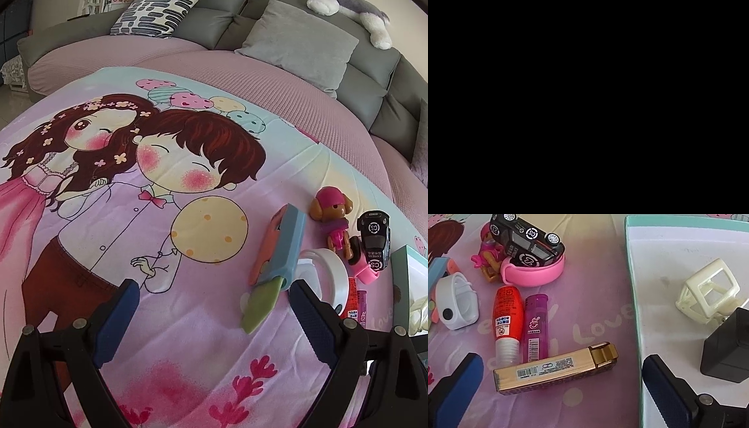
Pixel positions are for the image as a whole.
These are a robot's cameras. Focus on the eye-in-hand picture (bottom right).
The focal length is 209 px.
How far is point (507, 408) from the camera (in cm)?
13.3
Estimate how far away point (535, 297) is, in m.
0.178
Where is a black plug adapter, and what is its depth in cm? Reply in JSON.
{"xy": [736, 348], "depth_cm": 8.0}
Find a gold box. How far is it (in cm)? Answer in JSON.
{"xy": [553, 370], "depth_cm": 12.3}
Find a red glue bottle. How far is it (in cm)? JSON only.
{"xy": [508, 321], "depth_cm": 16.1}
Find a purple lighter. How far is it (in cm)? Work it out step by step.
Pixel: (535, 328)
Endpoints: (524, 328), (547, 328)
Apparent span = 547 − 524 = 23 px
Physical span ≈ 1.9 cm
Depth = focal length × physical span / apparent span = 209 × 1.9 / 23 = 17.3 cm
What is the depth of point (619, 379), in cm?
13.3
